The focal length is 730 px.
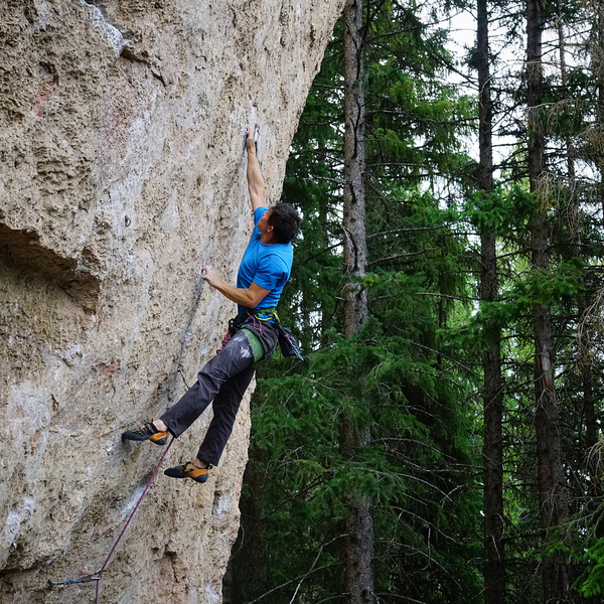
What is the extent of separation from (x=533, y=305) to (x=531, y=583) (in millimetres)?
4002

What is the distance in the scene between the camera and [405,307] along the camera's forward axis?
38.7 ft

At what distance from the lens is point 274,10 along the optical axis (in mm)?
5605

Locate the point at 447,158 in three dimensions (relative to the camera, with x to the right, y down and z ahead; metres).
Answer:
(2.66, -2.62, 13.38)

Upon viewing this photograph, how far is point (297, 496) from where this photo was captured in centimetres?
1049

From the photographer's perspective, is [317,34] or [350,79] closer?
[317,34]

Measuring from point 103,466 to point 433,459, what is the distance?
342 inches

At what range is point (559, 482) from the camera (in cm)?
1034

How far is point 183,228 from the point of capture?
4.61m

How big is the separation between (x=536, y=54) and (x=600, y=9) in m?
1.70

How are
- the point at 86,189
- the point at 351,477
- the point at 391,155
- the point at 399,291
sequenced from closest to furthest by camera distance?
1. the point at 86,189
2. the point at 351,477
3. the point at 399,291
4. the point at 391,155

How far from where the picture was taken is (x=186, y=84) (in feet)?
14.1

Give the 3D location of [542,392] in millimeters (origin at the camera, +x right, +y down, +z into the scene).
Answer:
(3397, 1275, 10367)

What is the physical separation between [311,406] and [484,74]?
292 inches

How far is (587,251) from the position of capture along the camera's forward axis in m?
11.8

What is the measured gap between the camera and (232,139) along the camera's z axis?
5.14m

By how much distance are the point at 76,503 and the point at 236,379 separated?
143 cm

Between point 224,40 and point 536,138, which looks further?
point 536,138

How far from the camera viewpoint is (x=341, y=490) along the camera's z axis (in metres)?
8.92

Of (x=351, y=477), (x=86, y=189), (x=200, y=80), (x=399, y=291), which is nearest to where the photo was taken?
(x=86, y=189)

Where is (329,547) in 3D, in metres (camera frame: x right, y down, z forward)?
(0.47, 4.21, 12.57)

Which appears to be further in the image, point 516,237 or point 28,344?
point 516,237

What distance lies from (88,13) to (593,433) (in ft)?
32.8
